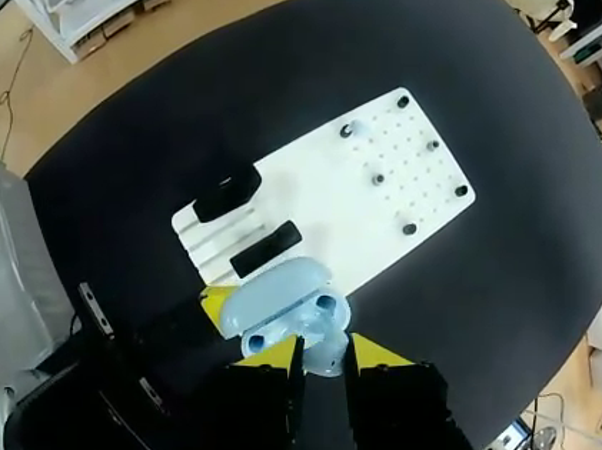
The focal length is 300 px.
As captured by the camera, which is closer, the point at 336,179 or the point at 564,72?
the point at 336,179

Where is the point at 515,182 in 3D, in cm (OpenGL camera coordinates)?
(27.6, 5.8, -31.9)

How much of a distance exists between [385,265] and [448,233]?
0.085m

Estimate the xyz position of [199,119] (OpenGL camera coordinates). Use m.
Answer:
(-0.112, 0.114, -0.303)

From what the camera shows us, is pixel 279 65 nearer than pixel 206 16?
Yes

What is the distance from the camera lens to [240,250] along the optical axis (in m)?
0.285

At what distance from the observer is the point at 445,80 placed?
0.326 metres

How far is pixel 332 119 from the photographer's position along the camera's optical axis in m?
0.311

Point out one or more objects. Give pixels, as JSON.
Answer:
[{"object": "light blue earbud", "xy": [321, 350]}]

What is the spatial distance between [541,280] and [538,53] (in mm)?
410

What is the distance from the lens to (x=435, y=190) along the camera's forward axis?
30.3cm

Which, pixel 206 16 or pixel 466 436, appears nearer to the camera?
pixel 466 436

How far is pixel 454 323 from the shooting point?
0.297 m

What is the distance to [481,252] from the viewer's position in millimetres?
307

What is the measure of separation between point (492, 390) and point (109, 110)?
0.599 metres

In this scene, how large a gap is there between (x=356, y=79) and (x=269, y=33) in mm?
124

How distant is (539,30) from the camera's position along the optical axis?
0.922 m

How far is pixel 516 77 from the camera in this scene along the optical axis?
1.113 ft
